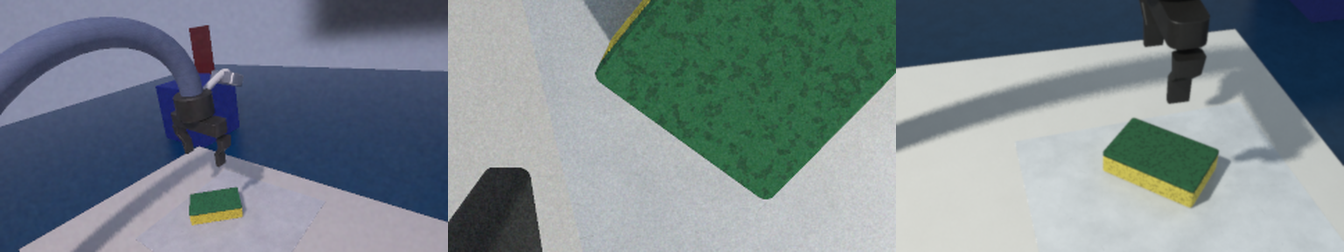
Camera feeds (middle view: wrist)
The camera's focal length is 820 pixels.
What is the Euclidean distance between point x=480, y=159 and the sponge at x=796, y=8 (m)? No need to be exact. Around 0.14 metres.
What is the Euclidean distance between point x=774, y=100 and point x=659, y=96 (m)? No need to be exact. Around 0.04 metres.
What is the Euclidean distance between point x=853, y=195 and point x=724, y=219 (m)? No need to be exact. Around 0.05 metres.
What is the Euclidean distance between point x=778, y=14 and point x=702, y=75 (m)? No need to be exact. Around 0.03 metres.
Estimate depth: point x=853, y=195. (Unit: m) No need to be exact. It's roughly 0.30 metres from the lens.
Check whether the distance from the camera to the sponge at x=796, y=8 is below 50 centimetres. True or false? true
